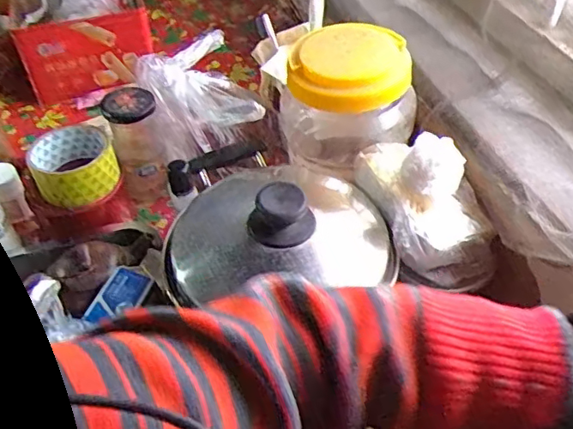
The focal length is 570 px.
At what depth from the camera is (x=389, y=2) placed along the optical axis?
0.72 metres

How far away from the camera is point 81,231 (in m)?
0.64

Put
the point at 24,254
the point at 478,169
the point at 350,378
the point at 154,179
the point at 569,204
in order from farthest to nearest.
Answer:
the point at 154,179
the point at 24,254
the point at 478,169
the point at 569,204
the point at 350,378

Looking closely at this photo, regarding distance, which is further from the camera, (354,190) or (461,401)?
(354,190)

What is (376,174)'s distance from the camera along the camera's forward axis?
516 mm

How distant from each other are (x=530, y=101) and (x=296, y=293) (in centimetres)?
37.2

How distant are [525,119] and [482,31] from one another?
0.420ft

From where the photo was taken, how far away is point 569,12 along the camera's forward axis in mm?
572

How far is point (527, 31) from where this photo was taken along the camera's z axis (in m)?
0.56

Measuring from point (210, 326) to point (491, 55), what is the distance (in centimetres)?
47.0

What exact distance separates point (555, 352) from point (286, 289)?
0.448 ft

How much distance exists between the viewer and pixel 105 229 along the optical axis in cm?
62.7

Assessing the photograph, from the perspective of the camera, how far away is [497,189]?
49.8 centimetres

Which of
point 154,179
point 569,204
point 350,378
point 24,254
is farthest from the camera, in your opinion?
point 154,179

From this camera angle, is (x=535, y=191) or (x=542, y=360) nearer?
(x=542, y=360)

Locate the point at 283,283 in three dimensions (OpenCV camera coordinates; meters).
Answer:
(-0.002, 0.037, 0.302)

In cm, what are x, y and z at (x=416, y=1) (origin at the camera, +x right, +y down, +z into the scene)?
(16.2, -26.6, 70.8)

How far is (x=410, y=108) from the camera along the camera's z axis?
0.58m

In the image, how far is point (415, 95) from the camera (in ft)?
1.92

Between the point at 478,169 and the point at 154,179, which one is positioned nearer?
the point at 478,169

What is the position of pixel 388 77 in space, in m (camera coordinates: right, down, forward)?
(0.093, -0.125, 0.519)

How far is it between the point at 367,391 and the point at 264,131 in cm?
52.7

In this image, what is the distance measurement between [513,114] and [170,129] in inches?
15.51
